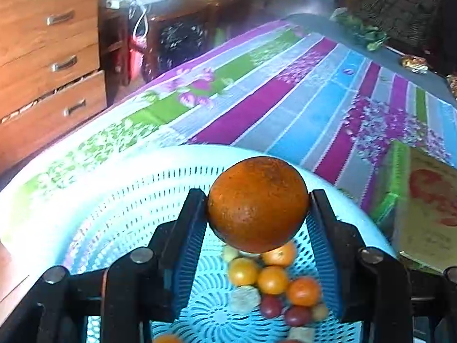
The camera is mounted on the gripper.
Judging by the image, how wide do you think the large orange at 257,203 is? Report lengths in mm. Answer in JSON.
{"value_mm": 37}

